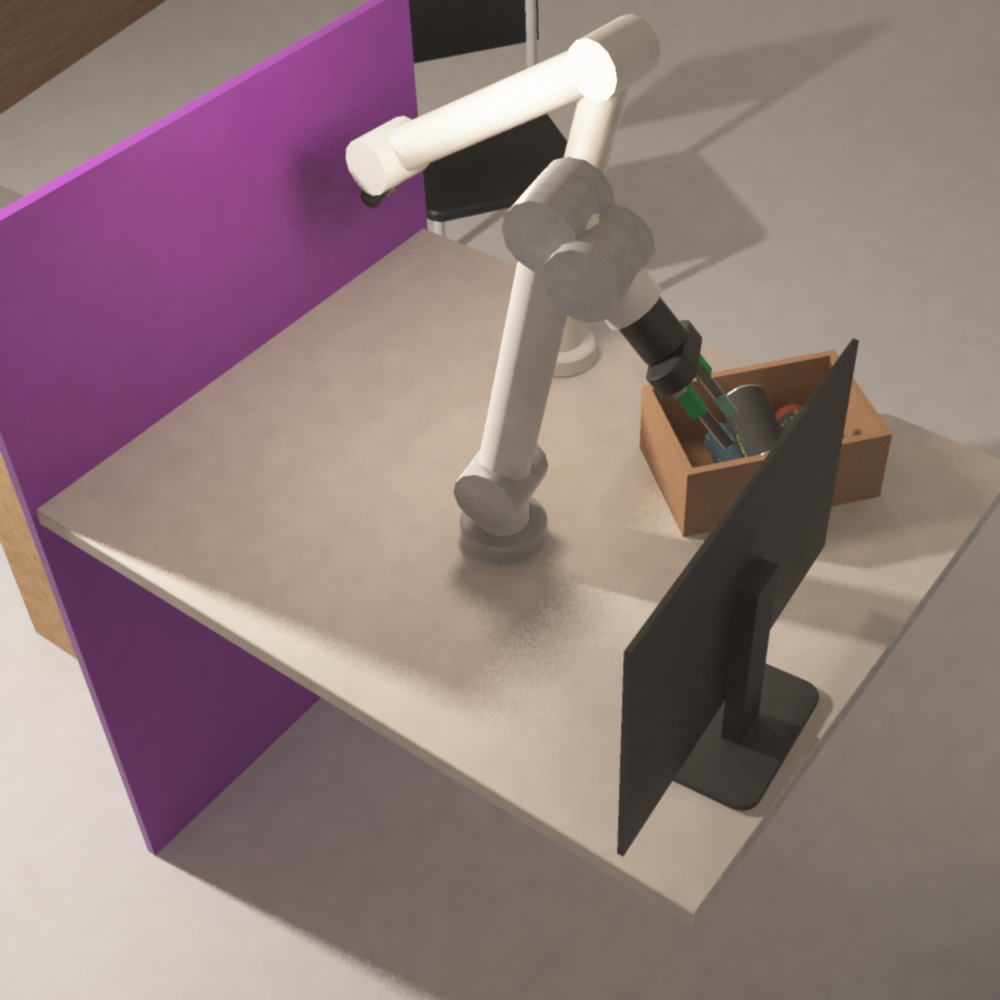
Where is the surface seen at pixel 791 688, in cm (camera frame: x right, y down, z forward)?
(37.0, 23.9, 183.3)

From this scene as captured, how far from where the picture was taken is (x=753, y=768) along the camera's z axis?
1.747 meters

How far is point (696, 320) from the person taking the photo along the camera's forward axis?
12.883ft

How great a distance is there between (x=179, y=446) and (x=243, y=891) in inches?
36.98

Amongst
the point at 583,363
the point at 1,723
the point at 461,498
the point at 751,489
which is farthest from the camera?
the point at 1,723

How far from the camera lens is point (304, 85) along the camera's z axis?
88.28 inches

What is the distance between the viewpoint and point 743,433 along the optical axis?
203.3 cm

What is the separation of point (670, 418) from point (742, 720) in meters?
0.567

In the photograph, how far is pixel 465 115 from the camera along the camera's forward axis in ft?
6.619

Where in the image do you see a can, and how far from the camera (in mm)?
[753,421], 2030 mm

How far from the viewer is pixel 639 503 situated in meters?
2.103

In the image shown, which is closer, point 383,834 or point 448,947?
point 448,947

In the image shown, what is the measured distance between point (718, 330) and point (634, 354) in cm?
159.3

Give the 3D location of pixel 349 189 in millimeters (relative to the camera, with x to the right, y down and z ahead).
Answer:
(-253, -523, 2433)

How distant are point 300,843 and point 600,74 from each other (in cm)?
158.6

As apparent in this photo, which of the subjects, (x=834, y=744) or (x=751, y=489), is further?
(x=834, y=744)

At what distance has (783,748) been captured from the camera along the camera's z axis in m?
1.767

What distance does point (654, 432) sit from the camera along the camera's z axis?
2.091 meters
